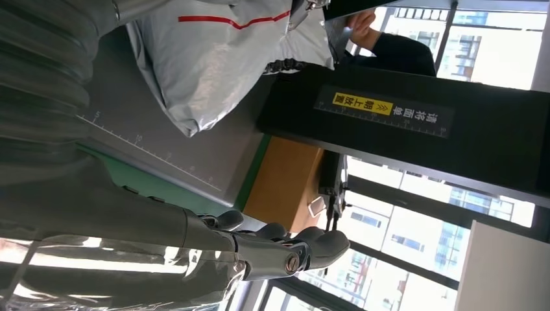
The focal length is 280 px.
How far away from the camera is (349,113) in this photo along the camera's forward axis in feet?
1.52

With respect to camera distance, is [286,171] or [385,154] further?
[286,171]

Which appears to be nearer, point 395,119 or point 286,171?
point 395,119

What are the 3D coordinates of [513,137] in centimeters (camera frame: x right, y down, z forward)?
(32.6, -3.0, 37.7)

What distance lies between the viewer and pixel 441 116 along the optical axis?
0.42 meters

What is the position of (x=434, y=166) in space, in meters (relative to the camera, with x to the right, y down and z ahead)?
(0.230, 0.010, 0.398)

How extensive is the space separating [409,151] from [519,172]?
0.13m

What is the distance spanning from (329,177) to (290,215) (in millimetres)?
122

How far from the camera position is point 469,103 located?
41.0cm

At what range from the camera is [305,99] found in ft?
1.63

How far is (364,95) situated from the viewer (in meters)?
0.47

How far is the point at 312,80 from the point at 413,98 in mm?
170

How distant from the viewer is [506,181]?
0.36 meters

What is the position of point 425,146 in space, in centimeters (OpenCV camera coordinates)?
(22.3, -1.8, 41.0)

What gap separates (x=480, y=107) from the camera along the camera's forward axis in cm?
40.4

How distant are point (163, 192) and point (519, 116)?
1.615 feet

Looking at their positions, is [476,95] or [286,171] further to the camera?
[286,171]

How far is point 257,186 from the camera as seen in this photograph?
0.62 metres

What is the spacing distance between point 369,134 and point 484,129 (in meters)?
0.16

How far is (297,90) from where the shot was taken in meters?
0.51

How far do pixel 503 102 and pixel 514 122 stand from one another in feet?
0.11
